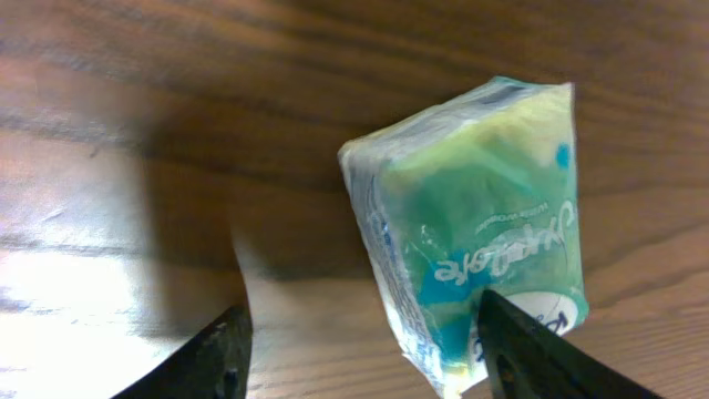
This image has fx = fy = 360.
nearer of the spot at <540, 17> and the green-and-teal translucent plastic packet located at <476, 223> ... The green-and-teal translucent plastic packet located at <476, 223>
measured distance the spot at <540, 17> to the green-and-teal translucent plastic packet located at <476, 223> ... 0.07 m
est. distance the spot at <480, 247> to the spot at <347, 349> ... 0.06 m
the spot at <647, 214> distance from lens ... 0.15 m
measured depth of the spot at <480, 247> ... 0.08 m
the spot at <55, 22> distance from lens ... 0.07 m
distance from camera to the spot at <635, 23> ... 0.12 m
